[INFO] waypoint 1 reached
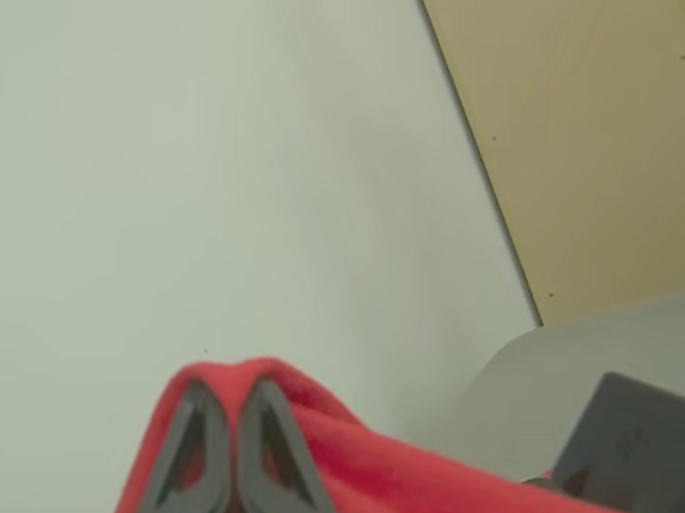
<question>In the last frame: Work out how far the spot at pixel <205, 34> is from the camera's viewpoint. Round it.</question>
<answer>47 in from the camera.</answer>
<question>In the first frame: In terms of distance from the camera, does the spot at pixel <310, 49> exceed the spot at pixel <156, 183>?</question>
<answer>yes</answer>
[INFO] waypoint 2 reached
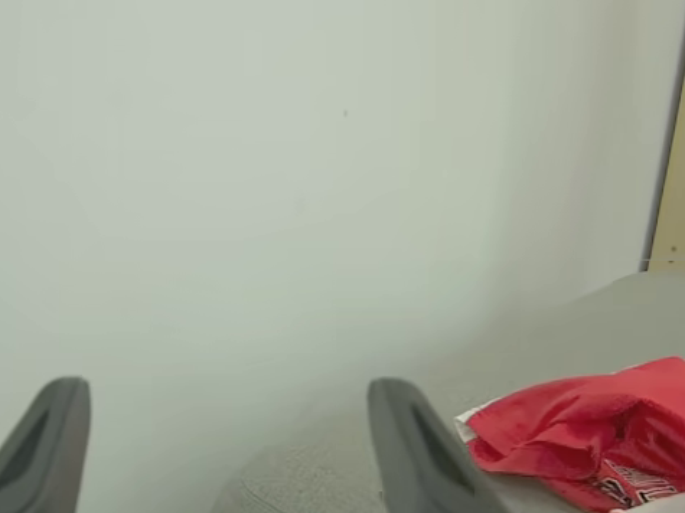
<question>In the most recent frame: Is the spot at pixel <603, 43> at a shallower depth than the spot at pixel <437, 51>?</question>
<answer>no</answer>
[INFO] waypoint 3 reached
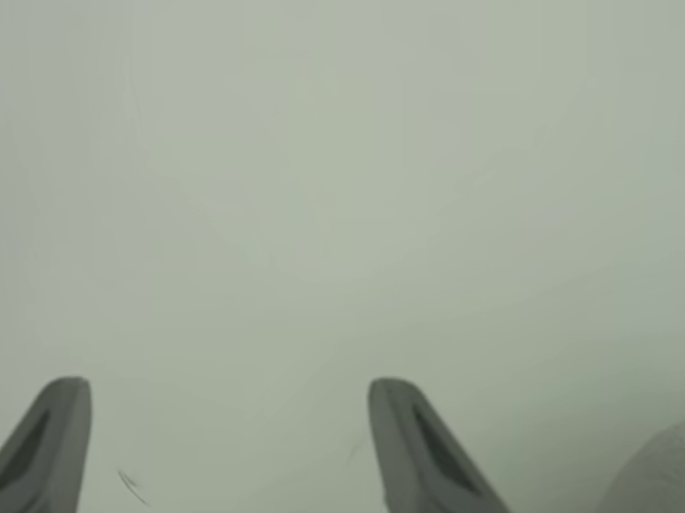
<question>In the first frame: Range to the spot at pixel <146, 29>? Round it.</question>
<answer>I'd estimate 43 in.</answer>
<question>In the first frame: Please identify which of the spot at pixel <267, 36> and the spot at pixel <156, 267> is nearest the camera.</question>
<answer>The spot at pixel <156, 267> is closer.</answer>
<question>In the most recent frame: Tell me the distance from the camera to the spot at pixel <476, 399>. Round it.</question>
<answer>Roughly 36 in.</answer>
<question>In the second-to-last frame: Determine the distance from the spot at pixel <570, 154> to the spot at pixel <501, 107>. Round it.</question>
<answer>13 in</answer>
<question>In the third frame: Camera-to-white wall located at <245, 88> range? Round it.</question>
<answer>28 in or so.</answer>
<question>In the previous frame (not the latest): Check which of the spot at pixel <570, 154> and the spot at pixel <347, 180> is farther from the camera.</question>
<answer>My answer is the spot at pixel <570, 154>.</answer>
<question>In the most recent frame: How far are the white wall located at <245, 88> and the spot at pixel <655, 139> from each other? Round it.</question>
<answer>Approximately 19 in.</answer>
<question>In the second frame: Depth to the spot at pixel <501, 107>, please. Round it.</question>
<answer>That's 51 in.</answer>
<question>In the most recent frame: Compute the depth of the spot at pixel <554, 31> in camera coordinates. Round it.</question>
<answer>Depth: 31 in.</answer>
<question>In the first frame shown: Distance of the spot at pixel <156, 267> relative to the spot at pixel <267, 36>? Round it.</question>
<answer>Close to 21 in.</answer>
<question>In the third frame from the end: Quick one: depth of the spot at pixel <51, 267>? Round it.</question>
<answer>Looks like 34 in.</answer>
